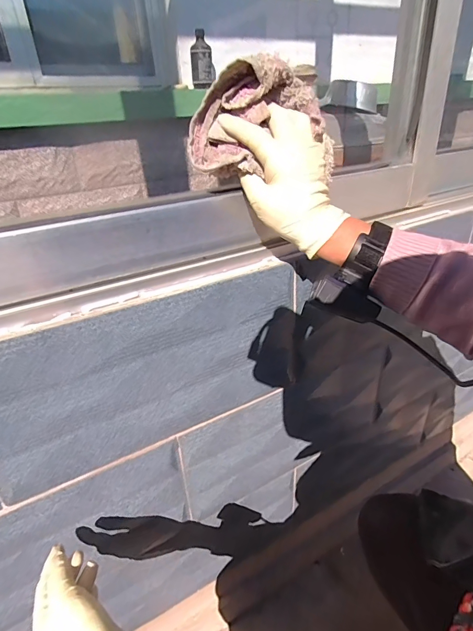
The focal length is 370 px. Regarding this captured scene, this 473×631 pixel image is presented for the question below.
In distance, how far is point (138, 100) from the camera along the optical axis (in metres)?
1.163

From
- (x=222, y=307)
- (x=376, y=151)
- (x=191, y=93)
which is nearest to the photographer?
(x=222, y=307)

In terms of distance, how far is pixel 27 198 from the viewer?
3.874 ft

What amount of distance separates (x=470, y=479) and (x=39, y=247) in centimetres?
119.6

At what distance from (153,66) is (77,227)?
132.9 cm

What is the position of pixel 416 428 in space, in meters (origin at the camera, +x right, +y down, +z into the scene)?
(0.440, 0.277, 0.905)

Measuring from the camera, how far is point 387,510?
0.657 meters

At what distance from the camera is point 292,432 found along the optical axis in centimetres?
61.7

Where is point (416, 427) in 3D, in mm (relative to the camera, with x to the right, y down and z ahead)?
(439, 273, 903)

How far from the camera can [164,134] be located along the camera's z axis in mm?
1249

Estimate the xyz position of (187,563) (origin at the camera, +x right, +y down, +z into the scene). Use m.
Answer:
(-0.082, 0.416, 0.621)

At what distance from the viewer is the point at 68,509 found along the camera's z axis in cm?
43.7

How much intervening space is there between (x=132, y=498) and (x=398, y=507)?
0.468m

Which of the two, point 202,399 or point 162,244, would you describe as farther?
point 202,399

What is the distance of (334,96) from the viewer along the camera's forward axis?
1112 mm

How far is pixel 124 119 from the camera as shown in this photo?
3.878 ft

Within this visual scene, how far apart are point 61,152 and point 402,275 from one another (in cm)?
120.6

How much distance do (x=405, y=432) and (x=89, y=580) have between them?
736mm

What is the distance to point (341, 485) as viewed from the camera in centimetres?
84.9

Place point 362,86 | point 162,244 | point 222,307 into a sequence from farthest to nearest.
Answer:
point 362,86, point 222,307, point 162,244

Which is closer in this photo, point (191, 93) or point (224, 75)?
point (224, 75)

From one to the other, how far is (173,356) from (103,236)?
158mm

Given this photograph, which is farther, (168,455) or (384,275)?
(168,455)
